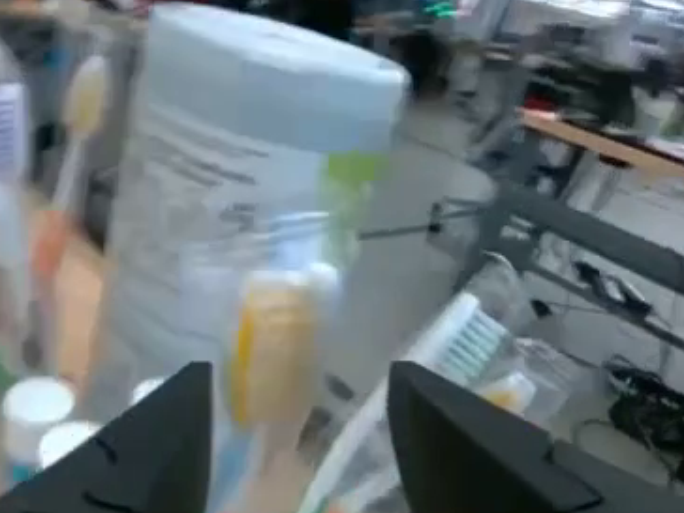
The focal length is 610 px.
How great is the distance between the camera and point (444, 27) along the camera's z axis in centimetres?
530.7

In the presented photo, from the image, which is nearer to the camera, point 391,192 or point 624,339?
point 624,339

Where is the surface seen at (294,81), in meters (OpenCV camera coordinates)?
(-0.017, -0.058, 0.202)

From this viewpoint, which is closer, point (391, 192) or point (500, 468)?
point (500, 468)

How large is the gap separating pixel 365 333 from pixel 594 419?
0.82 meters

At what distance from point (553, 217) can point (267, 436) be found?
98.53 inches

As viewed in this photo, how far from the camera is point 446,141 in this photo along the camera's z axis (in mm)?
5310

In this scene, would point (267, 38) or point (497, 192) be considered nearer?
point (267, 38)

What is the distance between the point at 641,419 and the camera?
2232 mm

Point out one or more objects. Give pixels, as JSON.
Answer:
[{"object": "orange-and-white toothbrush", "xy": [273, 346]}]

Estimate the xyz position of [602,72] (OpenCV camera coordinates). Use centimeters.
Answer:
(102.1, -73.5, 265.2)

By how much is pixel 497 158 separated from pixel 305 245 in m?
3.04

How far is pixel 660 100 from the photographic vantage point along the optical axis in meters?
2.47

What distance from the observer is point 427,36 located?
540.4 cm

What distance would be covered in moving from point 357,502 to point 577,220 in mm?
2482

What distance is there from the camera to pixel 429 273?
2.95m

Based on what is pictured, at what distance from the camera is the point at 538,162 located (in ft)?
9.23

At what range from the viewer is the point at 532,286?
120.38 inches
